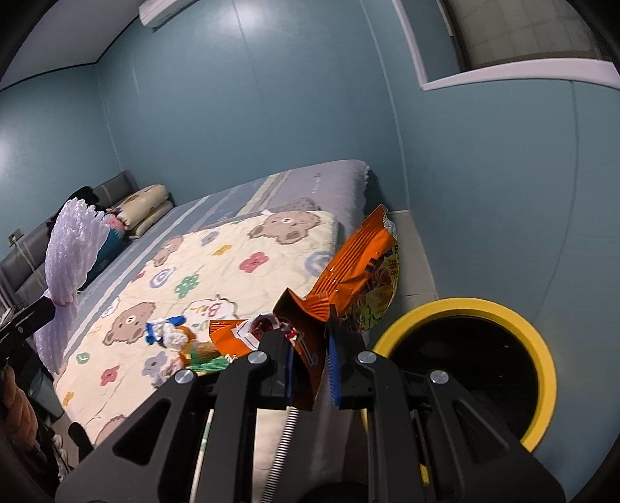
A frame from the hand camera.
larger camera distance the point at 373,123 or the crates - crates not visible
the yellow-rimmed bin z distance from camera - 0.9 ft
